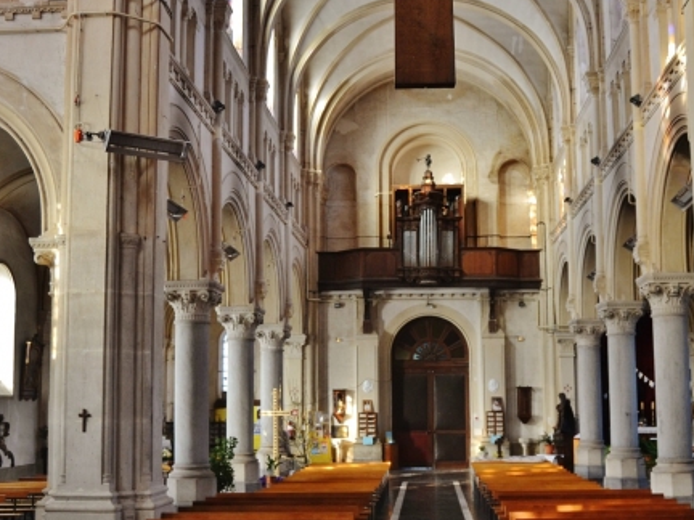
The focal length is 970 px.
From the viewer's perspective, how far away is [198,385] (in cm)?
1687

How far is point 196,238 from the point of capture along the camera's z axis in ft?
54.8

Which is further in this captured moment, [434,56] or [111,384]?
[111,384]

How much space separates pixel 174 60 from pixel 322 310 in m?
18.4

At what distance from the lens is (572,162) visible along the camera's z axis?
25.2 m

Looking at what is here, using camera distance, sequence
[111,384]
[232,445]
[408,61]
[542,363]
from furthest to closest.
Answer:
[542,363], [232,445], [111,384], [408,61]

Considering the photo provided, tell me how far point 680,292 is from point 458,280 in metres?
15.4

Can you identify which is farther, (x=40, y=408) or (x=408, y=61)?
(x=40, y=408)

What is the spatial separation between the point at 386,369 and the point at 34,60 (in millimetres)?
20771

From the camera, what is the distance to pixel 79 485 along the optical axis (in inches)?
476

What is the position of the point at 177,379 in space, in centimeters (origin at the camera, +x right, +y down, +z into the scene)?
(-294, 208, 1702)

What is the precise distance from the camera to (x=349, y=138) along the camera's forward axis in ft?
113

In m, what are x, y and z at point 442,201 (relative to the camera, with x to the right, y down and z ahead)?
(3.05, -1.86, 30.86)

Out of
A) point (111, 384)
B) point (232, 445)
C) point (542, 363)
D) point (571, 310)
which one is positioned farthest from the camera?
point (542, 363)

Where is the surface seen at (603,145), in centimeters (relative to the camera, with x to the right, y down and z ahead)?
(556, -249, 2087)

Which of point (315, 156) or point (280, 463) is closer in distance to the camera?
point (280, 463)

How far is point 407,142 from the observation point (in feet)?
113

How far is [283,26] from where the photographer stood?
26.4 metres

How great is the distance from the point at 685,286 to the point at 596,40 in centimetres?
748

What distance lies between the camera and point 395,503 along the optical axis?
2086 cm

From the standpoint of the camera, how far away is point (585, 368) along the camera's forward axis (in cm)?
2331

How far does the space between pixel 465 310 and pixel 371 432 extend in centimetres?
510

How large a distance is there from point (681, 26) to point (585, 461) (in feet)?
39.4
